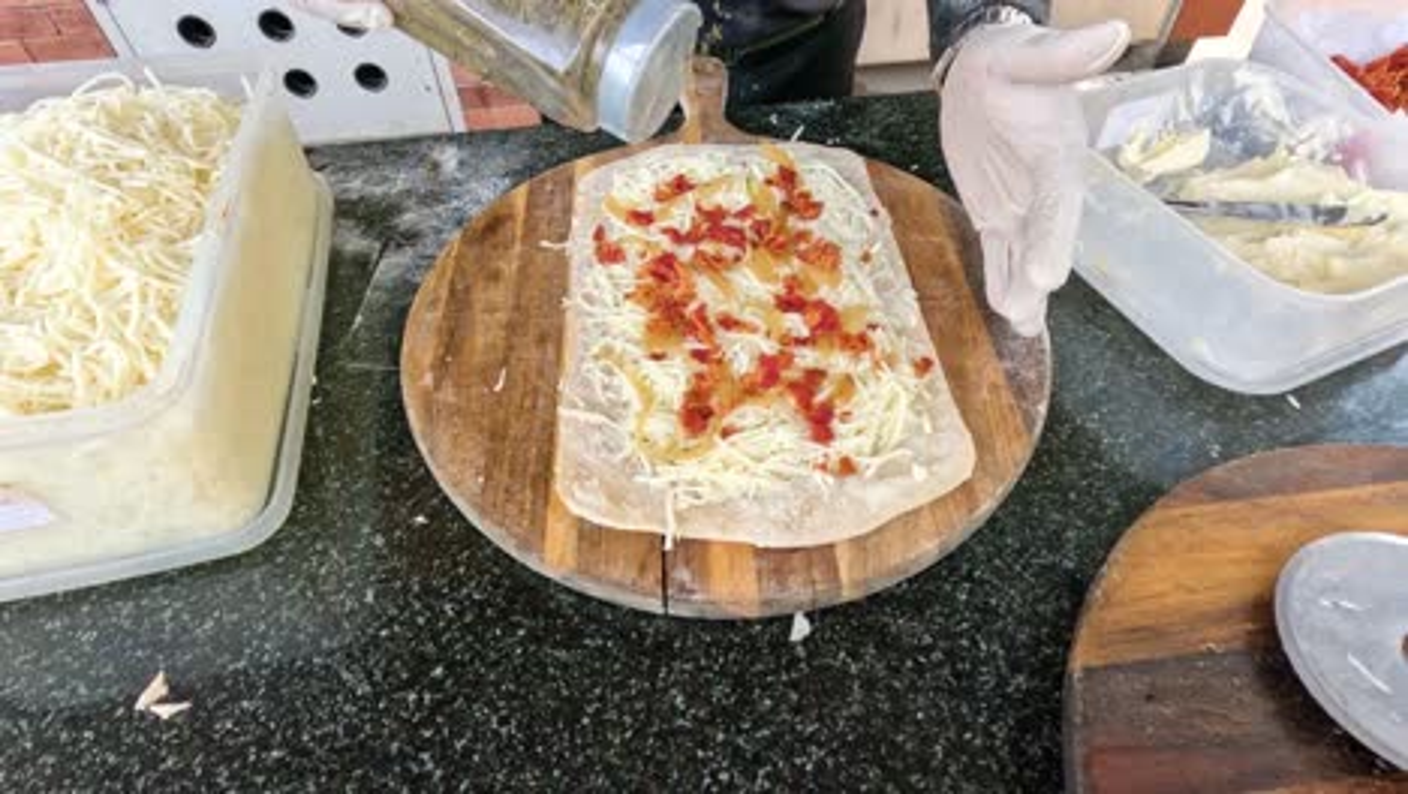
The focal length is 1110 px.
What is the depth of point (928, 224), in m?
0.720
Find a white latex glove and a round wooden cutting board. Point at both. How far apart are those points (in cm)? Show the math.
White latex glove: pixel (1024, 151), depth ≈ 66.4 cm
Round wooden cutting board: pixel (521, 362), depth ≈ 63.3 cm
Difference in the image plane ≈ 32.1 cm
Depth difference = 66.4 - 63.3 = 3.1 cm
Distance = √(difference in the image plane² + depth difference²) = √(32.1² + 3.1²) = 32.2 cm
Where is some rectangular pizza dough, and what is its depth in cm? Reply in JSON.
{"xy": [744, 464], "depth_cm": 58.0}
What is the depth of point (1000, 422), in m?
0.608
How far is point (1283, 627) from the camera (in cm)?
50.8
